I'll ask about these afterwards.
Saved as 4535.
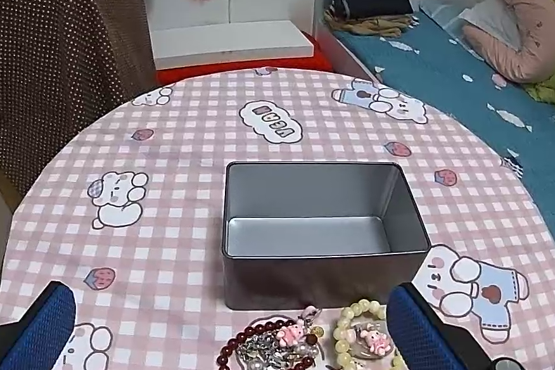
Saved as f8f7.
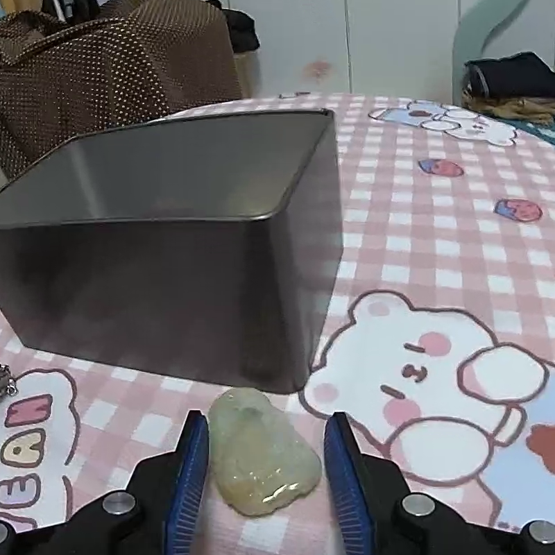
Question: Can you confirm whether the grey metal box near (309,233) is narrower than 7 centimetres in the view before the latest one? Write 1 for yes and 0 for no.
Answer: 0

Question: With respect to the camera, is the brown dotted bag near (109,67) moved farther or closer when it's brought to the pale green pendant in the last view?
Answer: closer

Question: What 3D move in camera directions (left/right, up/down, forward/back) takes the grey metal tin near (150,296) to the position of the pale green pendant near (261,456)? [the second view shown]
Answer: right 3.3 centimetres; down 4.7 centimetres; back 0.4 centimetres

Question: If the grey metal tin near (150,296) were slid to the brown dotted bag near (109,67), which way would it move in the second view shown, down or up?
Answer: up

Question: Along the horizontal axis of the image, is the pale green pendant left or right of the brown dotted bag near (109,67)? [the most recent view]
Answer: right

